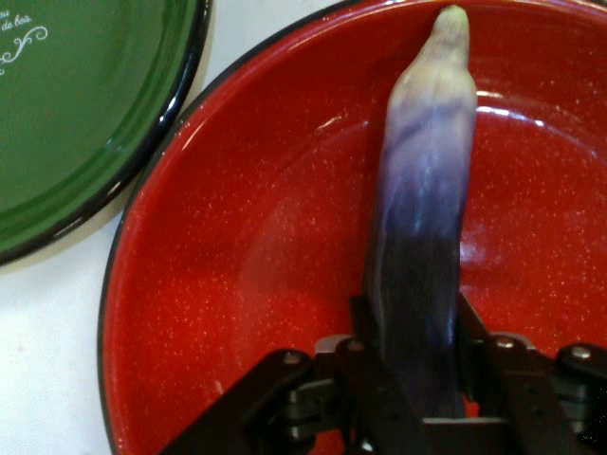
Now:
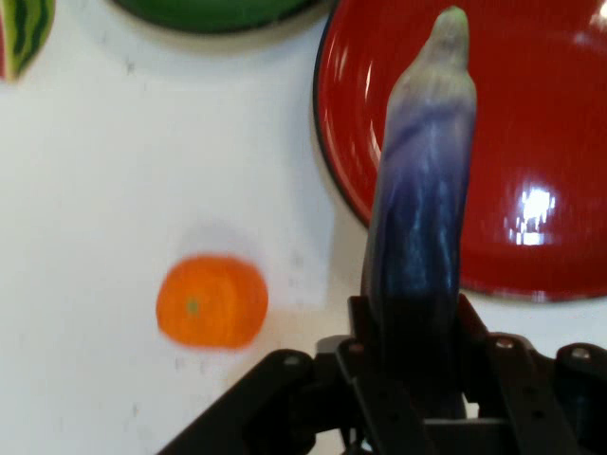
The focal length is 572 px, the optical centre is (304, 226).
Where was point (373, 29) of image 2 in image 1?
[195, 253]
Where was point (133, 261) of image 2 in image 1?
out of view
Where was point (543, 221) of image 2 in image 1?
out of view
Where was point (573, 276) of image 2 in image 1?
out of view
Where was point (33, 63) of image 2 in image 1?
out of view
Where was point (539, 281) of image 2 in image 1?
out of view
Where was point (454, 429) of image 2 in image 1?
on the gripper
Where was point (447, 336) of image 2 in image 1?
moved
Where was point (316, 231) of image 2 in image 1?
out of view
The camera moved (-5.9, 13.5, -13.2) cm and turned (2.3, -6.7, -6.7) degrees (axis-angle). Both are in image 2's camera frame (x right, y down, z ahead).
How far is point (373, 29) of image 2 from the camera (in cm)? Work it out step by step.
Same point in image 1: (195, 253)
Lens distortion: small
Without the rotation = (195, 253) rotated by (-2.3, 6.7, 6.7) degrees = (259, 267)
Parallax in y = 267 - 29 = 238 px
Pixels from centre = 267 - 226 = 41 px
Depth = (focal length * move down - pixels from centre * move ahead) / parallax = (572 * 13.5 - 41 * (-13.2)) / 238 = (7722 - (-541.2)) / 238 = 8263.2 / 238 = 34.7 cm
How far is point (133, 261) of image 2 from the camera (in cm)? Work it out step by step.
Same point in image 1: out of view, so can't triangulate
Depth ~ 38.0 cm
